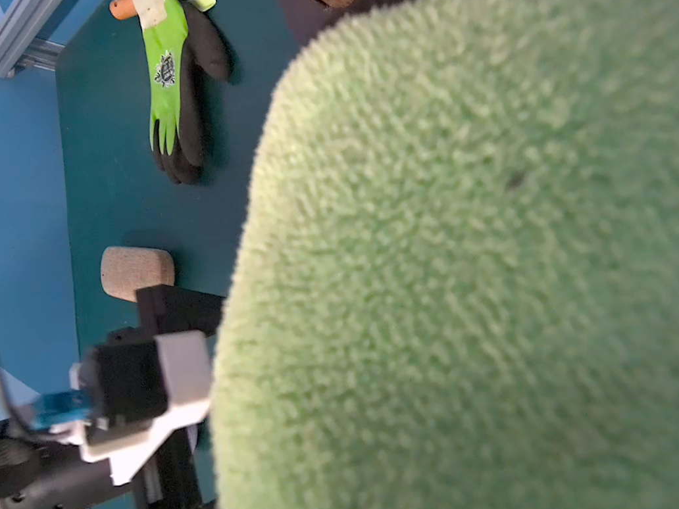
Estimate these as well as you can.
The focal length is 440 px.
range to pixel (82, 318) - 30.5 inches.
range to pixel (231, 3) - 18.3 inches.
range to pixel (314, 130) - 2.4 inches.
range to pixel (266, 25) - 17.0 inches.
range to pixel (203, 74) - 19.5 inches.
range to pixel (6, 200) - 30.1 inches.
